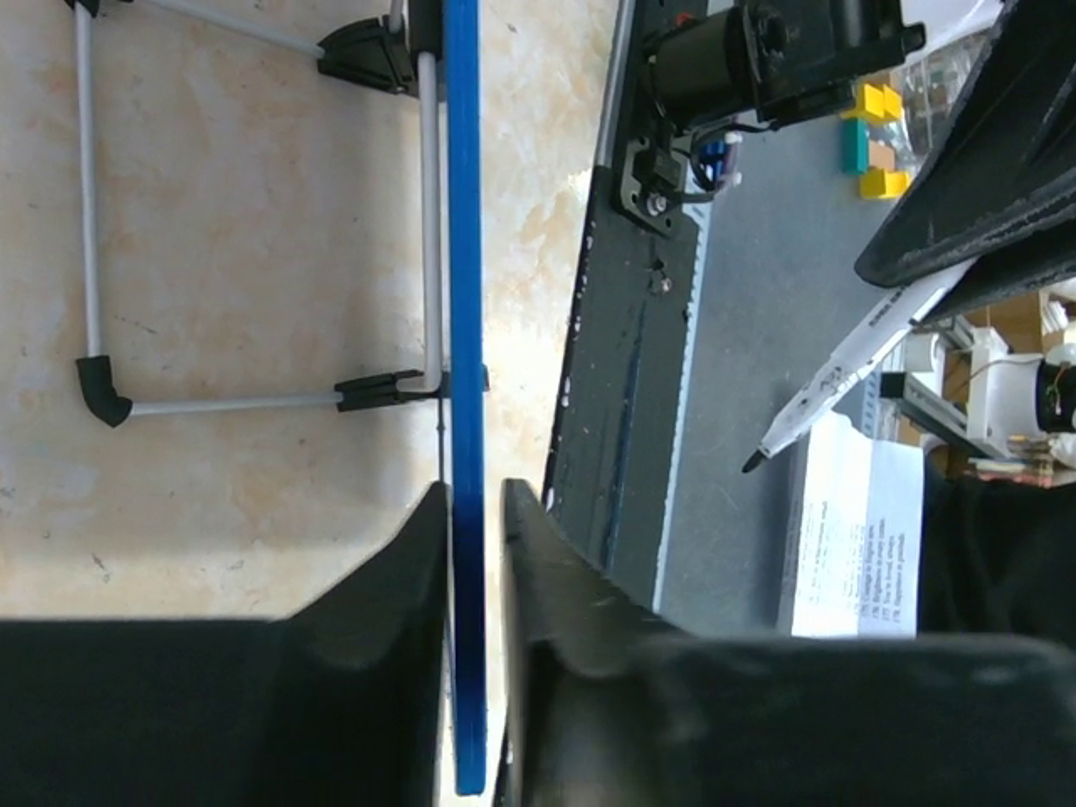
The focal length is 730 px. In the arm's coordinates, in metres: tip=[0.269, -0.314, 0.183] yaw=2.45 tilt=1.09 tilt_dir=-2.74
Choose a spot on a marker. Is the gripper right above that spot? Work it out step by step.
Marker: pixel (908, 303)
Spot straight below the gripper: (185, 467)
Error right in the picture ~ 0.091 m
Error up in the picture ~ 0.044 m
Picture right, in the arm's axes = (cos(yaw), sin(yaw)) = (cos(2.45), sin(2.45)) = (-0.770, 0.638)
Picture up, in the arm's axes = (-sin(yaw), cos(yaw)) = (-0.638, -0.770)
Move = error right * picture right + error up * picture up = 0.091 * (-0.770, 0.638) + 0.044 * (-0.638, -0.770) = (-0.098, 0.024) m
New position = tip + move = (0.269, -0.314) + (-0.098, 0.024) = (0.171, -0.290) m
Distance to move = sqrt((-0.098)**2 + 0.024**2) = 0.101 m
Lined up (within 0.02 m)? 0.101 >= 0.02, so no
